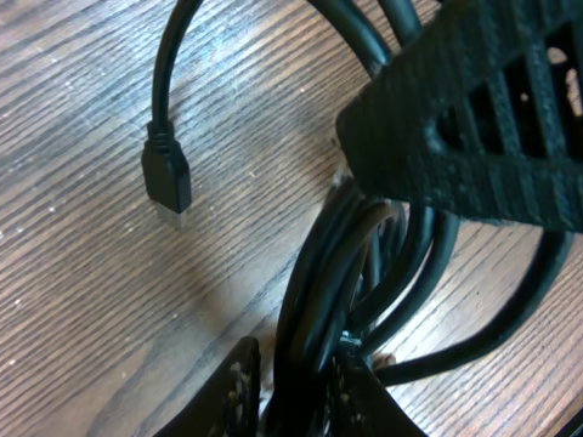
Give me the range from the camera to the plug at (165, 164).
Somewhere near 0.150 metres.

What gripper opening do I need for the plug at (165, 164)?
0.017 metres or so.

Longest visible extent of the plug at (165, 164)?
I'd put the plug at (165, 164) at 0.032 metres.

